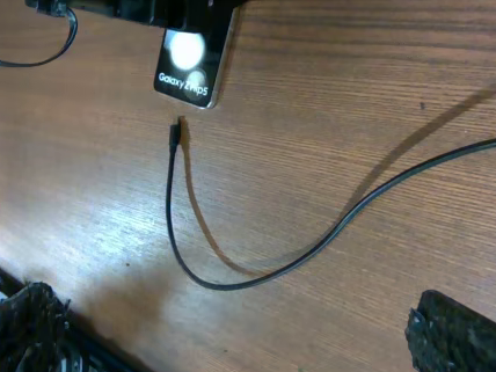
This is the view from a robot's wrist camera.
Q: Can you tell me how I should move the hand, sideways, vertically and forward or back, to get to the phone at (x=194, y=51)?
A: left: 4.0 cm, up: 2.9 cm, forward: 25.9 cm
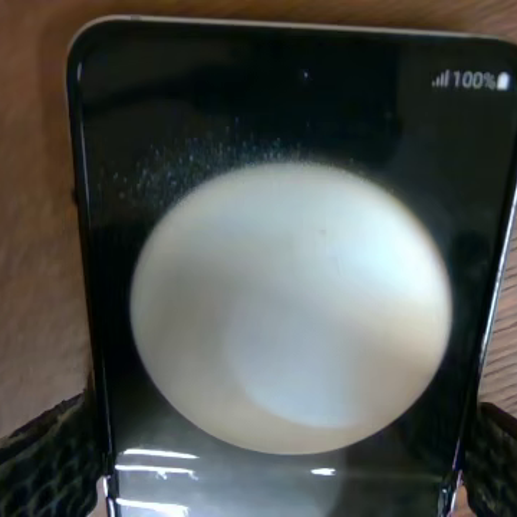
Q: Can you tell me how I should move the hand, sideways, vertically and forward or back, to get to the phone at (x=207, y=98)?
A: left: 1.2 cm, up: 6.3 cm, forward: 0.5 cm
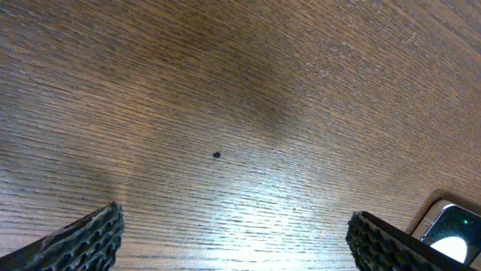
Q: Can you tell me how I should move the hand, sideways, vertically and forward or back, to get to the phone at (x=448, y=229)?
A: right: 14.5 cm, down: 5.9 cm, forward: 5.2 cm
